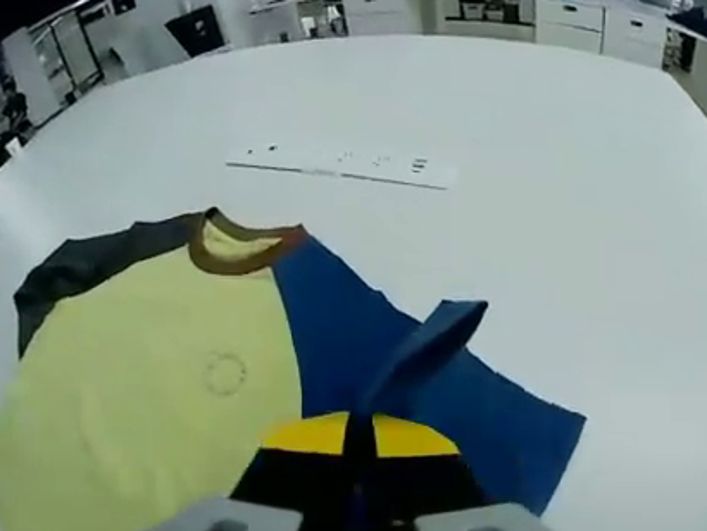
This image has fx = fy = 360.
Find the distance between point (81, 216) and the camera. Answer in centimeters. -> 46.6 centimeters
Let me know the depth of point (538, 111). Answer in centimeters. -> 43.6 centimeters
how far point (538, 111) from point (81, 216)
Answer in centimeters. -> 72.4 centimeters
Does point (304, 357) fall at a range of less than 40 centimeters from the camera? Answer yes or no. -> yes
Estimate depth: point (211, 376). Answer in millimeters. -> 250 millimeters
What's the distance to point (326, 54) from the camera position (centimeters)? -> 75.2 centimeters
